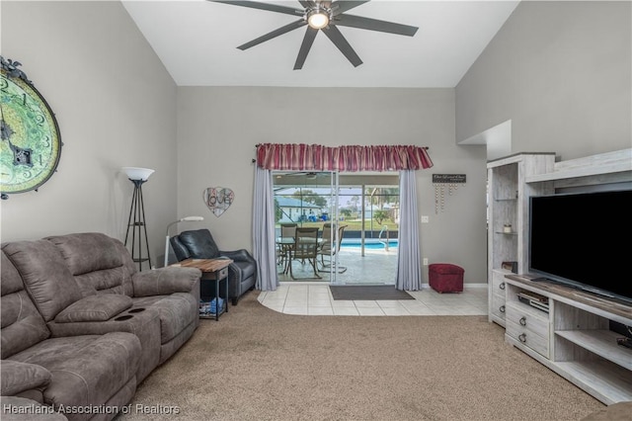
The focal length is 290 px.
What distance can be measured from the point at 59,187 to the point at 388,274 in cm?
534

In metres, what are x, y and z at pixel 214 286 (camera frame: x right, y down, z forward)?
(-1.31, 0.98, 3.77)

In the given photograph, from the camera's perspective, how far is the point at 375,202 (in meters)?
8.70

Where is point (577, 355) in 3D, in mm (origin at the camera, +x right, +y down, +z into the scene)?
(2119, 1174, 2361)

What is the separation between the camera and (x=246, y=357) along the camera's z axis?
2.57 m

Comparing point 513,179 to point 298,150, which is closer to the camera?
point 513,179

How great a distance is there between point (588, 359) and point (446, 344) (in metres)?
1.05

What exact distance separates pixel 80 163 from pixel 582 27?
4.83 metres

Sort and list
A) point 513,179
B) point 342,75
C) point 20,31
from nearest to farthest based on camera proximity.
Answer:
point 20,31
point 513,179
point 342,75

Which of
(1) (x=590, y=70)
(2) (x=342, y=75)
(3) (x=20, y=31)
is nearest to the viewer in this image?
(3) (x=20, y=31)

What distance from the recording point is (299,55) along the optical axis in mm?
3309

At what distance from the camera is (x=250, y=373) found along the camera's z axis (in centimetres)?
231

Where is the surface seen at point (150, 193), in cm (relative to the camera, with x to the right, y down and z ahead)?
(-230, -24, 405)

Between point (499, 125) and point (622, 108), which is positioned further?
point (499, 125)

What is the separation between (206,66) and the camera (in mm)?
4598

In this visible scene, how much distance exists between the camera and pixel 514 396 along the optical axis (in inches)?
80.3

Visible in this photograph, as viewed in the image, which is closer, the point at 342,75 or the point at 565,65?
the point at 565,65

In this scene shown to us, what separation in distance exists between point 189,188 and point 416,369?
4371mm

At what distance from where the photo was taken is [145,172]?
10.4ft

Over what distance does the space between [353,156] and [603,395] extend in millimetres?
3955

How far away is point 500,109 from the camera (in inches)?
154

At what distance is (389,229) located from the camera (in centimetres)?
903

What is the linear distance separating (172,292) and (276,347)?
1.14 meters
